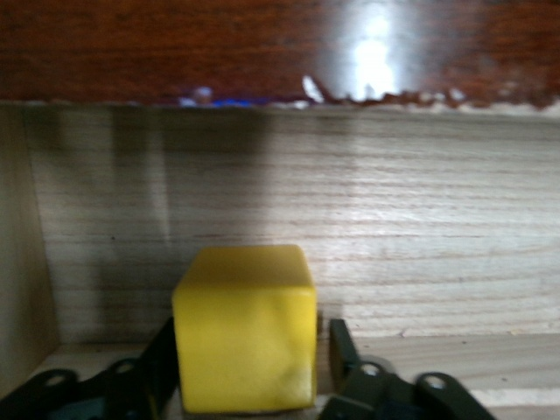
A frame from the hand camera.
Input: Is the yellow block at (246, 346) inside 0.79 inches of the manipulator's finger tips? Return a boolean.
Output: false
